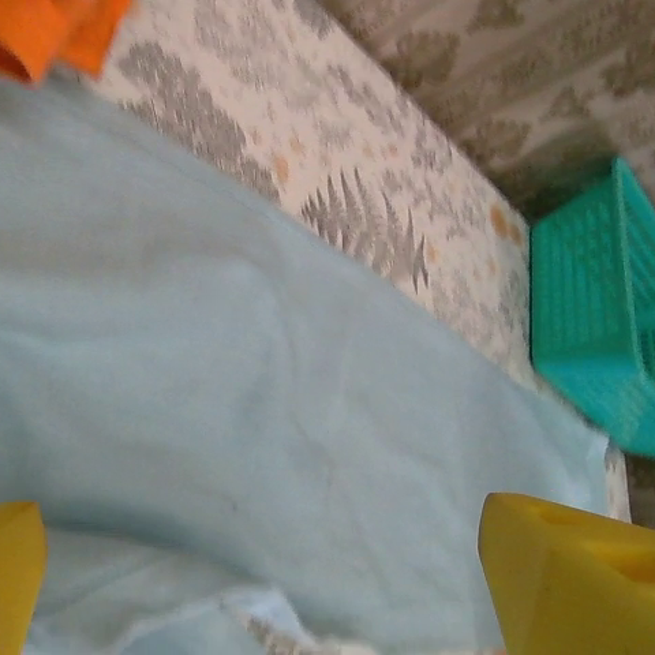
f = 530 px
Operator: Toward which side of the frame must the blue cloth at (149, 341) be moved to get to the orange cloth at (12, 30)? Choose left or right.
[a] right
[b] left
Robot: [b]
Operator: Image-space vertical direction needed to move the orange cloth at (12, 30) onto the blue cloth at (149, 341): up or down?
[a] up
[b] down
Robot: [b]
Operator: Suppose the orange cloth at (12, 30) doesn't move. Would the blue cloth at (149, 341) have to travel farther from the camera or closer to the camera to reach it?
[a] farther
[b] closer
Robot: [b]
